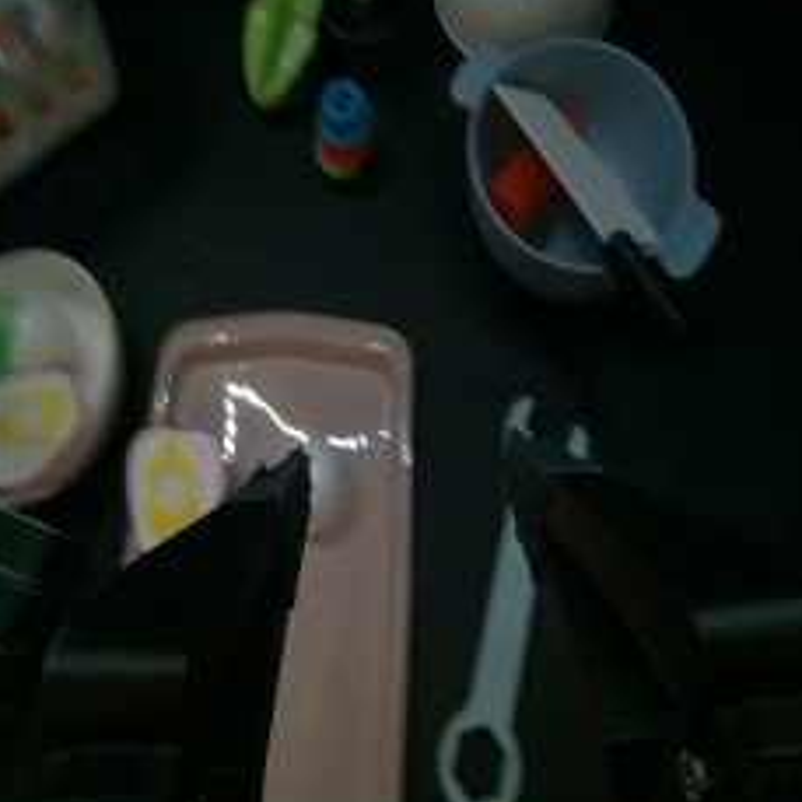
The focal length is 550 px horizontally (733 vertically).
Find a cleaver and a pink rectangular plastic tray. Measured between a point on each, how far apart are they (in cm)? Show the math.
Cleaver: pixel (625, 236), depth ≈ 29.1 cm
Pink rectangular plastic tray: pixel (267, 386), depth ≈ 34.6 cm
Difference in the image plane ≈ 20.9 cm
Depth difference = 34.6 − 29.1 = 5.5 cm
Straight-line distance = √(difference in the image plane² + depth difference²) = √(20.9² + 5.5²) = 21.6 cm
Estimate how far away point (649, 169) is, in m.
0.341
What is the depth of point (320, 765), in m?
0.286
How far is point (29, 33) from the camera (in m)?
0.344
